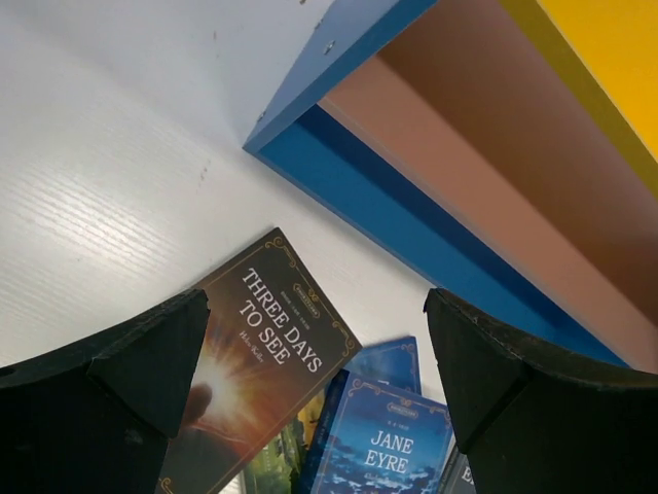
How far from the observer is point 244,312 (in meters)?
0.35

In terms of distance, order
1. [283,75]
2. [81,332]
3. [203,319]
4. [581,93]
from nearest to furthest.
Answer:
1. [203,319]
2. [581,93]
3. [81,332]
4. [283,75]

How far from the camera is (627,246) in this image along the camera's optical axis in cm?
41.1

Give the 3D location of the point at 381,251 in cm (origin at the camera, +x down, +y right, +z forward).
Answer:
(-0.1, 5.5, 44.2)

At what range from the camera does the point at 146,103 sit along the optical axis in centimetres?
33.3

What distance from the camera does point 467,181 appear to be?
0.31m

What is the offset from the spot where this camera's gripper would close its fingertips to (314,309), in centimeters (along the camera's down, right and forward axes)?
(3.7, -1.1, 23.2)

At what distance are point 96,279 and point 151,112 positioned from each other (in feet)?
0.47

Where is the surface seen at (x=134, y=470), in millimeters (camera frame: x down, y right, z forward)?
(52, -48, 96)

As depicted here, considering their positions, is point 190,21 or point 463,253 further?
point 463,253

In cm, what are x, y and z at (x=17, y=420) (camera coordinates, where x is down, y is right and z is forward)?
(2.6, -4.8, 6.1)

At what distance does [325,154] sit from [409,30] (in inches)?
5.69

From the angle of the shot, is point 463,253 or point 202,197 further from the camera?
point 463,253

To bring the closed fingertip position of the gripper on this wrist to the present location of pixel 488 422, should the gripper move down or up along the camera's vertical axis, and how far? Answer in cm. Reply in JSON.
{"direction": "down", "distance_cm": 2.4}

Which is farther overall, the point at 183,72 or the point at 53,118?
the point at 183,72

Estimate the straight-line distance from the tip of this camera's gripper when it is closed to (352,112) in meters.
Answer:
0.16

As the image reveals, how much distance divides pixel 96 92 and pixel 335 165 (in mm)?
216

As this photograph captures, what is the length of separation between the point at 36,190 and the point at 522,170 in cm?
38.6

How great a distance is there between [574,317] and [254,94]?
1.224ft

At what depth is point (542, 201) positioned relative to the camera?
1.173 ft

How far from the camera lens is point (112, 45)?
32.3 centimetres

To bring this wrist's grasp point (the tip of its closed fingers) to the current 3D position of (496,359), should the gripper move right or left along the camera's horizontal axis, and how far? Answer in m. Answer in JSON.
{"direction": "right", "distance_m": 0.043}

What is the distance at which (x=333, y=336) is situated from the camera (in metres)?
0.39

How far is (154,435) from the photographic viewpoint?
0.351 ft

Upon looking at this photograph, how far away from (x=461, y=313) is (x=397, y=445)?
1.073 feet

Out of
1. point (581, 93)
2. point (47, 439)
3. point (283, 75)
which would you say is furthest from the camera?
point (283, 75)

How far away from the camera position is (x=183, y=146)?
345 mm
